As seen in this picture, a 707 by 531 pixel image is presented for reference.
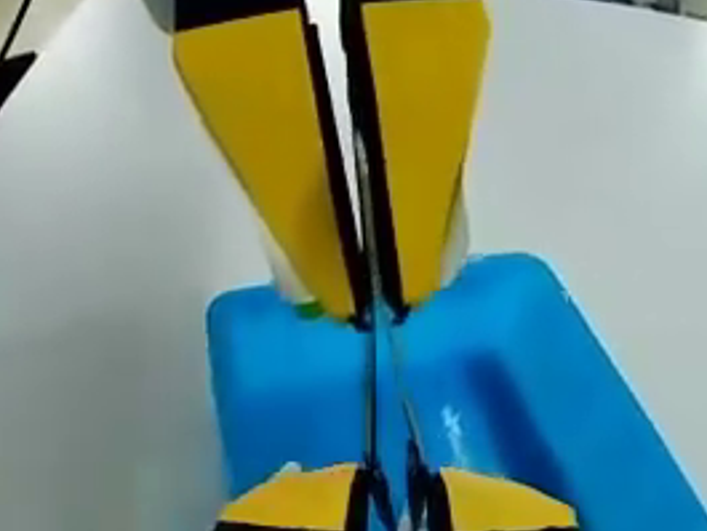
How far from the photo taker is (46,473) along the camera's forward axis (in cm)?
17.7

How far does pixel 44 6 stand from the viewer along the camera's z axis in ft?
8.58

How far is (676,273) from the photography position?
0.28 meters

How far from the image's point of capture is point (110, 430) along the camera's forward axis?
195 millimetres

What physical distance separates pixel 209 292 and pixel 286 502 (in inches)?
6.70

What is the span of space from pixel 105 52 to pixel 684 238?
480mm

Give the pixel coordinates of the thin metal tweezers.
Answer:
[377, 366]

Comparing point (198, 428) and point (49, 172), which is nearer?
point (198, 428)

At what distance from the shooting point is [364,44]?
0.273ft

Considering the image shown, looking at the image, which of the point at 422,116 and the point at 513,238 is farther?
the point at 513,238

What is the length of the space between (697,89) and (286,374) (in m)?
0.53

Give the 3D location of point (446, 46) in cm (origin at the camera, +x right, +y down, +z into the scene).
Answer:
(1.4, -3.4, 8.2)

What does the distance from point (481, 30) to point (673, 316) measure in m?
0.23

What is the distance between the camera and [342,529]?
0.277 ft

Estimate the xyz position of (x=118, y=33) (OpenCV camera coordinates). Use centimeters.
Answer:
(-23.1, -21.7, 47.8)

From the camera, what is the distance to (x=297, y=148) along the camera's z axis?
0.08 m

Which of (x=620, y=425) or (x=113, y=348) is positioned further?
(x=113, y=348)

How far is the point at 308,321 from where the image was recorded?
0.19 meters
